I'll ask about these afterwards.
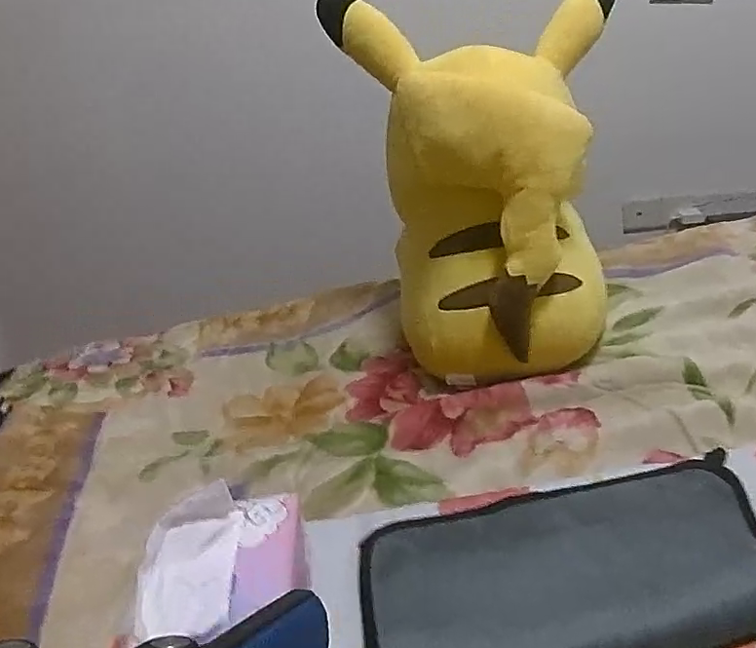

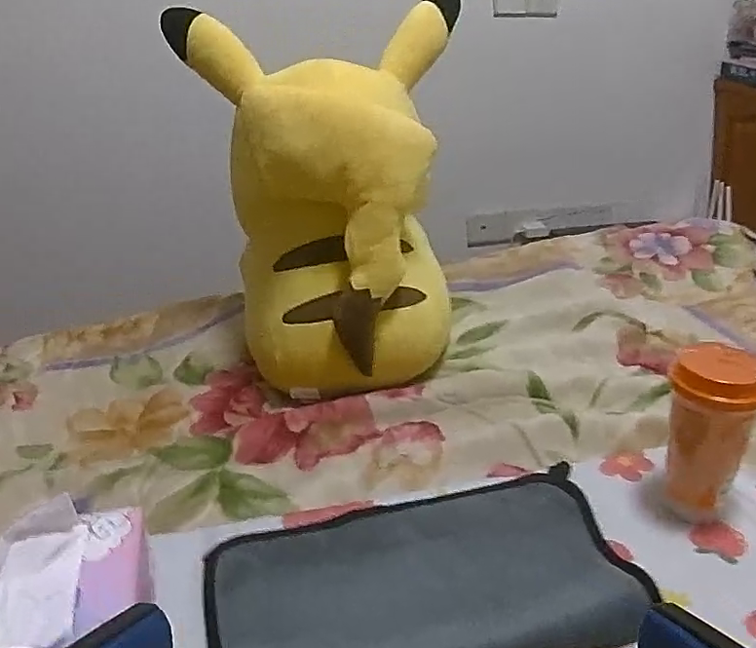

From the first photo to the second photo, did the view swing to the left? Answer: no
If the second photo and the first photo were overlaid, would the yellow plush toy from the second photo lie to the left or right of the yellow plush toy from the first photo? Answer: left
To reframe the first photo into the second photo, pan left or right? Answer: right
